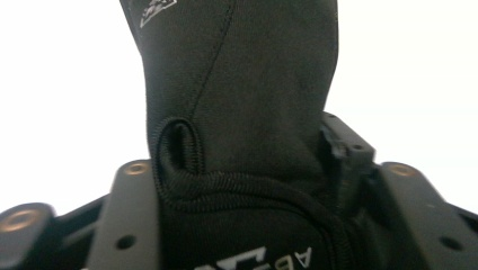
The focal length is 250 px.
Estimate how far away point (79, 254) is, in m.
0.064
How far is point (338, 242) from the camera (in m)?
0.074
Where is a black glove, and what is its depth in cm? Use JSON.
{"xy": [239, 55], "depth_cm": 7.1}
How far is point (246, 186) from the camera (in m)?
0.070
